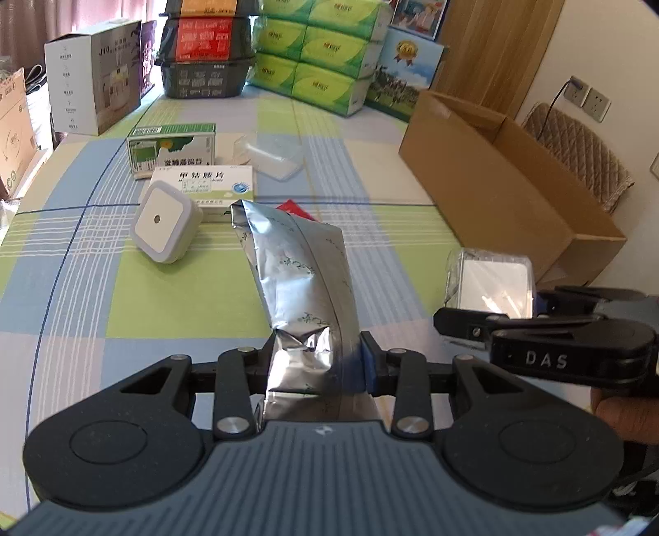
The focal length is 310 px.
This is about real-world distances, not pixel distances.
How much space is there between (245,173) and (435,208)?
0.268m

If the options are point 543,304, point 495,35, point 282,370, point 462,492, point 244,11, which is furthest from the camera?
point 495,35

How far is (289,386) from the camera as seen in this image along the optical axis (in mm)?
100

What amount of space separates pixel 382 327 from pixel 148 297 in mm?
210

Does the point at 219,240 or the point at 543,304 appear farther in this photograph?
the point at 219,240

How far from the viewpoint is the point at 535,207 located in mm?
252

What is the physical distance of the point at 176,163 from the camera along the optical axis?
0.344 metres

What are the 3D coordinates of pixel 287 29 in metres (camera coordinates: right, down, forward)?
(-0.073, -0.468, 0.485)

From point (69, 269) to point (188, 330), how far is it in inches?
5.99

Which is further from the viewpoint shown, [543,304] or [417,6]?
[417,6]

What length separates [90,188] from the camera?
0.304 metres

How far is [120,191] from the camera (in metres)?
0.312

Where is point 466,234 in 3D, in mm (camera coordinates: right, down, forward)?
(183, -36, 362)

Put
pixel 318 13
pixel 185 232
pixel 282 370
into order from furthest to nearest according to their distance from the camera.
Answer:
pixel 318 13
pixel 185 232
pixel 282 370

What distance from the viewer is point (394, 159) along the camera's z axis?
49.0 centimetres

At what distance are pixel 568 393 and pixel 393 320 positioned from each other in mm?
246

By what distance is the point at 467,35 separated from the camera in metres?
0.608

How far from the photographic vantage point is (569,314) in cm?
16.3

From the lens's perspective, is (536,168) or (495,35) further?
(495,35)

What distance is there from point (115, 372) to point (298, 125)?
1.541 feet

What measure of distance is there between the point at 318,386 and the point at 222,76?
586 millimetres

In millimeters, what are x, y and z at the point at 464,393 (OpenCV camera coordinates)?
(40, 37, 74)

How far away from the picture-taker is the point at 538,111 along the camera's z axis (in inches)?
28.39
